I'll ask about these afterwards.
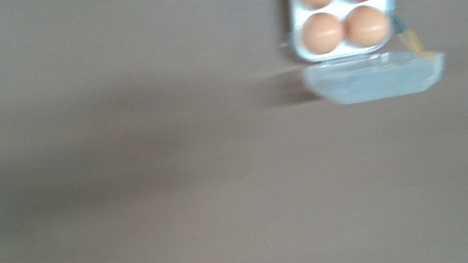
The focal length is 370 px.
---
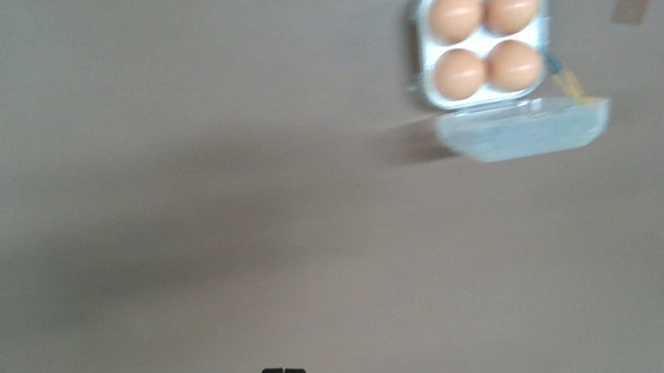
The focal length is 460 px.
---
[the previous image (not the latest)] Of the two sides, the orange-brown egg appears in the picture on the right.
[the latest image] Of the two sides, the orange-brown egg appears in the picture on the right.
